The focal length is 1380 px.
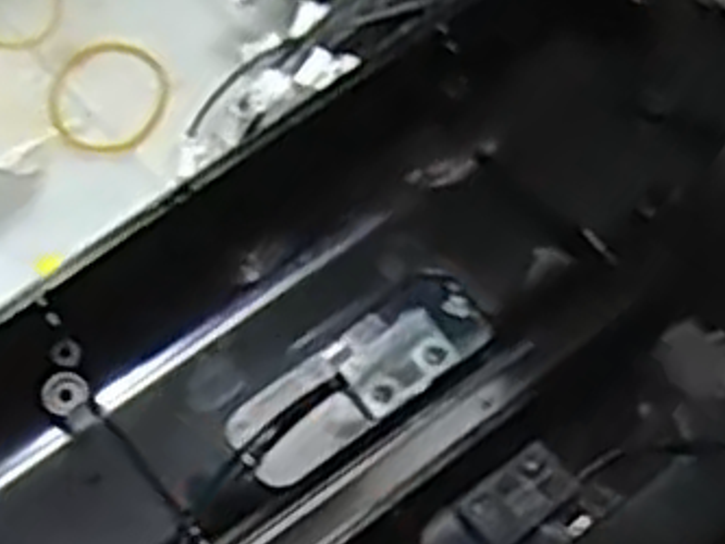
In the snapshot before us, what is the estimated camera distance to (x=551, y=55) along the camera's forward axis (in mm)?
318

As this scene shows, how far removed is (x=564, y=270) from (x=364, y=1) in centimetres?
8.2

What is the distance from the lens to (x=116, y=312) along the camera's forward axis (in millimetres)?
304

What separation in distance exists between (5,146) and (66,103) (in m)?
0.018

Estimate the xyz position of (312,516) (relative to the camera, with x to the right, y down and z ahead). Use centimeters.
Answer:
(-1.0, 5.0, 28.3)

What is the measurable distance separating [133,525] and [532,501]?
0.084 meters

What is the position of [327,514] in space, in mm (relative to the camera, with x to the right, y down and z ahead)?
(-7, 50, 284)

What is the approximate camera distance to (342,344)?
305 millimetres

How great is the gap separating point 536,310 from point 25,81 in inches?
5.31

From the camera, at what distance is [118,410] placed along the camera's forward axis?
0.976ft

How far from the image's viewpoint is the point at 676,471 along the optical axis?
30.7 centimetres

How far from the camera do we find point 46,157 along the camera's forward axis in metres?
0.328

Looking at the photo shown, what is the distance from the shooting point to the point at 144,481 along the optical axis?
28.8 centimetres

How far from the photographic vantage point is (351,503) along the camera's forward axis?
28.7cm

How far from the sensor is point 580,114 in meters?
0.322

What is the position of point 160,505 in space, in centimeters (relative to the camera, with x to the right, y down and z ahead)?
(-4.2, 4.9, 28.3)
